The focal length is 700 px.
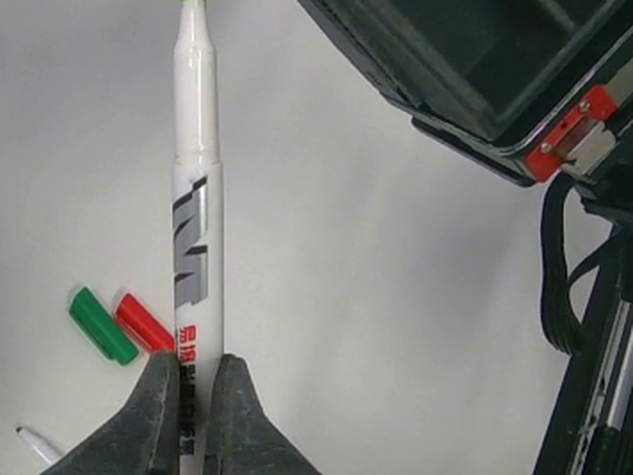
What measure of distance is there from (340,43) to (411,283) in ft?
0.89

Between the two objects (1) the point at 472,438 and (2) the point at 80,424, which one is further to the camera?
(1) the point at 472,438

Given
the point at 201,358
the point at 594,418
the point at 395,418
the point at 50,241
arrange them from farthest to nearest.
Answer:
1. the point at 594,418
2. the point at 395,418
3. the point at 50,241
4. the point at 201,358

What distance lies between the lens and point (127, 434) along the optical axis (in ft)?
0.31

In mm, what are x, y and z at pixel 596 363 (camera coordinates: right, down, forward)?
(174, 80, 452)

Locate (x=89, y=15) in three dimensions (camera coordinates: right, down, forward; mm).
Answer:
(-135, -132, 410)

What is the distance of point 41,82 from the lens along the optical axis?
1.235 ft

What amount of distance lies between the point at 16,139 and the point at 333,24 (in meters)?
0.26

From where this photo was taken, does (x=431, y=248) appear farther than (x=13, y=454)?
Yes

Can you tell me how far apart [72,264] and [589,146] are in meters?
0.27

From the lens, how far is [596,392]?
0.44 m

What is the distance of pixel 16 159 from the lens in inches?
13.79

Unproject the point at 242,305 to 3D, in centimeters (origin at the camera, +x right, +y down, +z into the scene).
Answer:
(-3.9, 3.6, 36.6)

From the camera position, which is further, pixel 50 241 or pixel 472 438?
pixel 472 438

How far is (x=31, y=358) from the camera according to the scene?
1.011ft

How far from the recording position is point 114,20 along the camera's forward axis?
415mm

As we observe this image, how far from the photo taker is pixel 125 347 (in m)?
0.32

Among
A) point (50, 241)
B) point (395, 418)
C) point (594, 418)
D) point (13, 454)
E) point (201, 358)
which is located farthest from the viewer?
point (594, 418)

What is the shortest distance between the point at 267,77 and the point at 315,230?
0.11 metres

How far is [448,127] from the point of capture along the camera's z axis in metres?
0.15

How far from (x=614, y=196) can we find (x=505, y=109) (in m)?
0.07

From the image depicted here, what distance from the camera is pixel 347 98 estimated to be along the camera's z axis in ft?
1.52

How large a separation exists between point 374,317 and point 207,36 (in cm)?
28.6
